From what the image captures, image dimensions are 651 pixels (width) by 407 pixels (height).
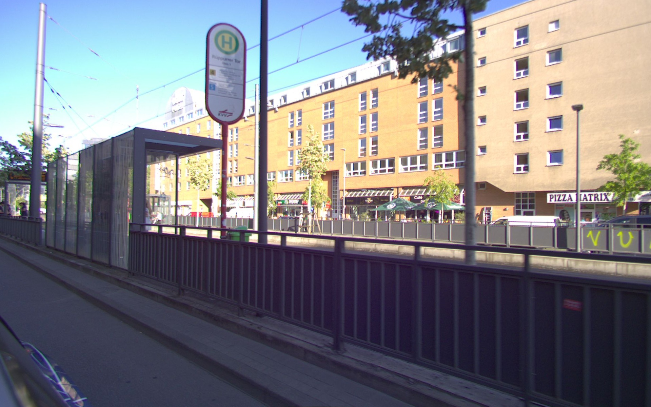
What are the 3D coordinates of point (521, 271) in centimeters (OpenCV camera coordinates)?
(547, 183, 918)

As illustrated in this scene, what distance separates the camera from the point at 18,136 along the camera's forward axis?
54.3 ft

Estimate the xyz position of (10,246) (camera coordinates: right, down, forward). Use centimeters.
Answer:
(-1225, 170, 1334)

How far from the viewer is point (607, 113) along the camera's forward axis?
1004 inches

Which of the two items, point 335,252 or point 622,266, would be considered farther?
point 335,252

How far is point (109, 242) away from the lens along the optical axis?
703cm

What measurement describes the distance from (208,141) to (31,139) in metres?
14.4

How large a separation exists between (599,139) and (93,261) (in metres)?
32.6

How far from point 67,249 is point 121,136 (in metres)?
4.43

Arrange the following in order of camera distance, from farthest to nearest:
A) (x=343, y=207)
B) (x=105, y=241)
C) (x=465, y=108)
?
(x=343, y=207), (x=105, y=241), (x=465, y=108)

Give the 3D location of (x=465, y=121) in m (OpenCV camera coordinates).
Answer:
(1.22, -0.66, 2.84)

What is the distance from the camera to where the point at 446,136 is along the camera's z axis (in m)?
34.2

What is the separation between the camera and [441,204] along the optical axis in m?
29.1

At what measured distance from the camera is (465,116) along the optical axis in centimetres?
285

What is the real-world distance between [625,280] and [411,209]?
24.2m

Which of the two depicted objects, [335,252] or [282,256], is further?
[335,252]

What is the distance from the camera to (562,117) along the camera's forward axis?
27324mm

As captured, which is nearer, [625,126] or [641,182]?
[641,182]

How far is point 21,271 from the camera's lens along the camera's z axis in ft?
27.1

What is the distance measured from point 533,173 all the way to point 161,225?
3109 cm

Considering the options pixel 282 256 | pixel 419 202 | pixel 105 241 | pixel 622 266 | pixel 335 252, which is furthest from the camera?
pixel 419 202

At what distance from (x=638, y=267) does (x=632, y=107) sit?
23.8 m

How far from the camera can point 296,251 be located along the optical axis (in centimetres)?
1374
